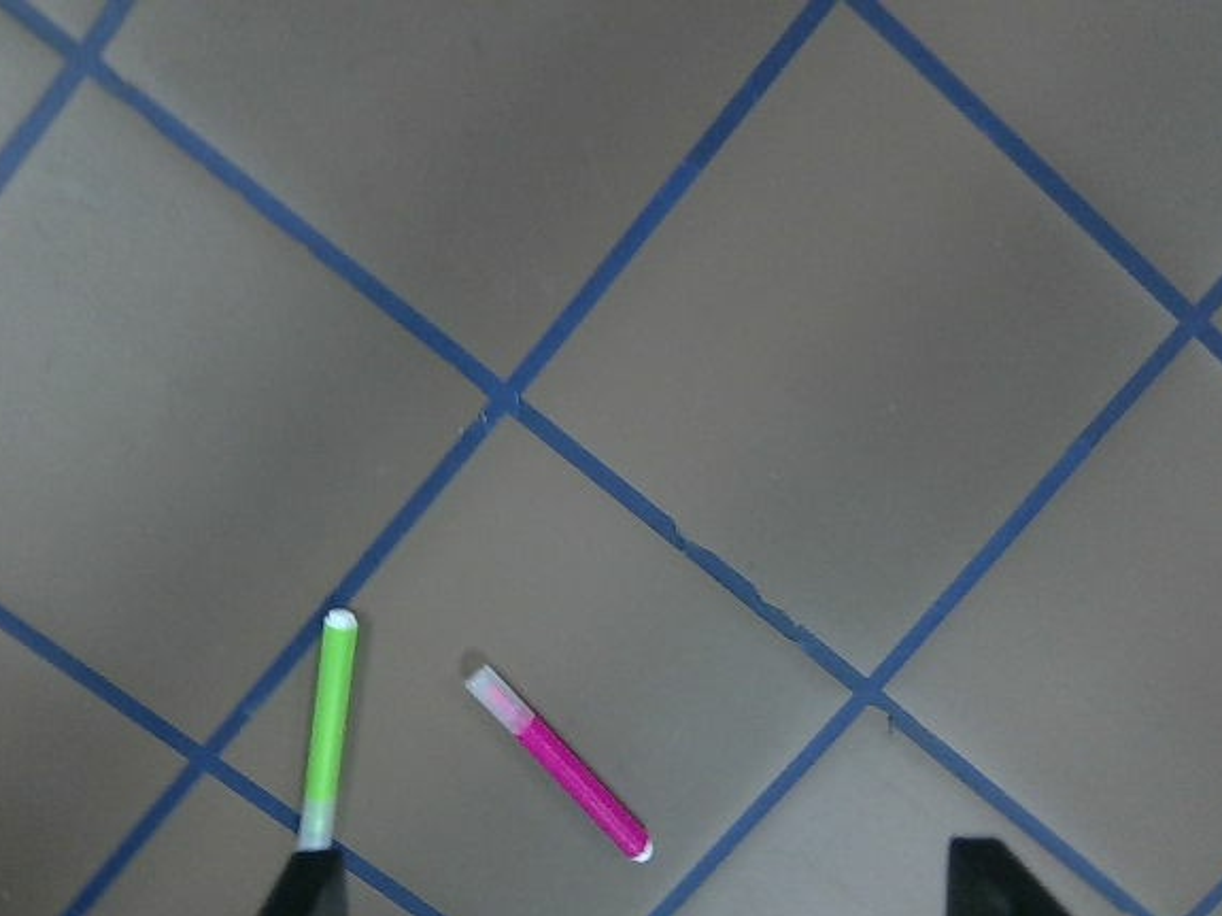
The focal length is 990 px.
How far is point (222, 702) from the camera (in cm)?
49.4
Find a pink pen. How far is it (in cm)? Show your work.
Pixel: (557, 761)
Edges: (474, 671), (651, 858)
Span in the image = sqrt((651 - 474)**2 + (858 - 671)**2) = 257 px
Actual span ~ 13.8 cm
Depth = focal length * actual span / span in the image = 990 * 13.8 / 257 = 53.2 cm
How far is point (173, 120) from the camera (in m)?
0.44
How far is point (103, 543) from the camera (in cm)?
47.6
